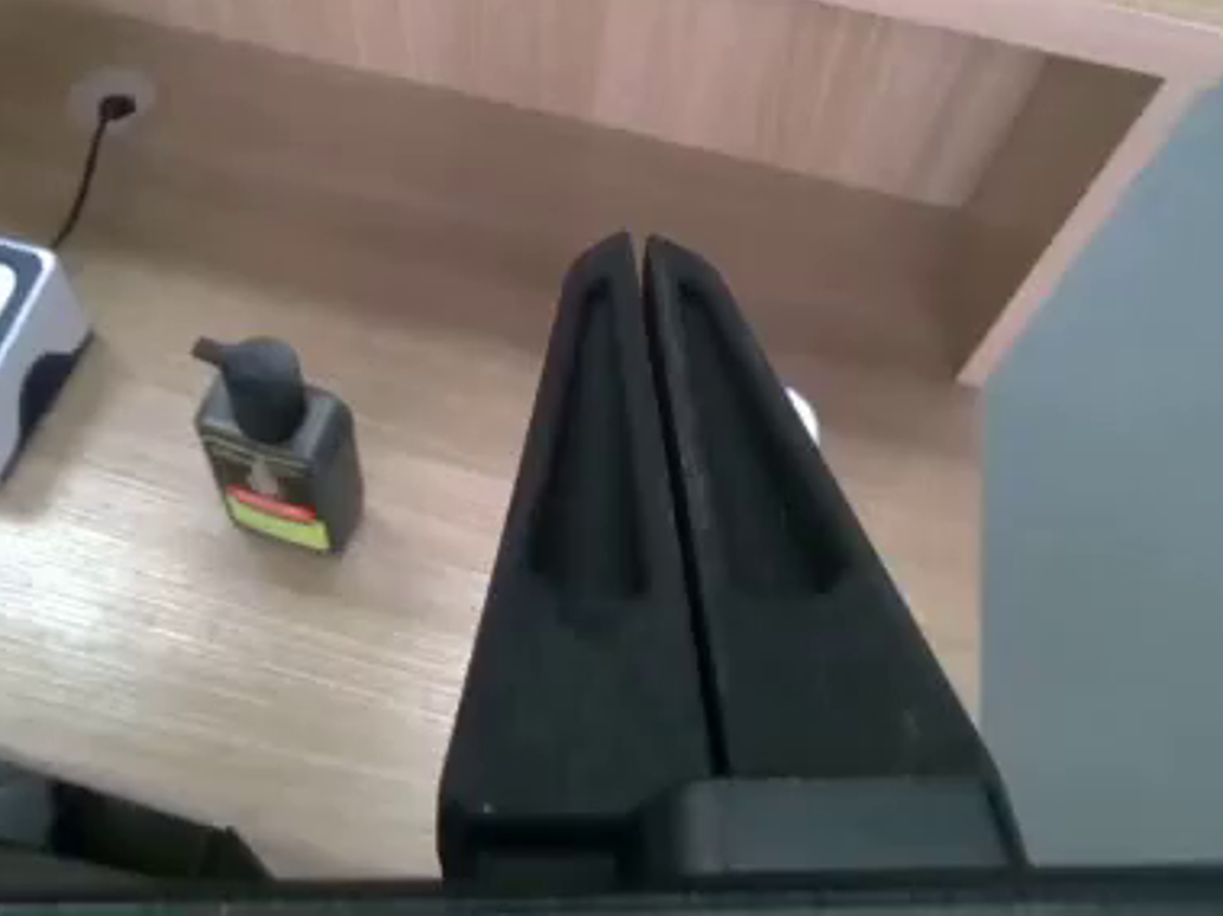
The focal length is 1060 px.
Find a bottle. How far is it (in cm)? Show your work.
Position in the image: (272, 420)
Opposite edges: (204, 446), (353, 446)
Apparent size = 353 - 204 = 149 px
Physical size ~ 6.3 cm
Depth = focal length * physical size / apparent size = 1060 * 6.3 / 149 = 44.8 cm
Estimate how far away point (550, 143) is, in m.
0.680
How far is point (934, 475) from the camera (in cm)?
57.6
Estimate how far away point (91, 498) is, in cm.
51.0
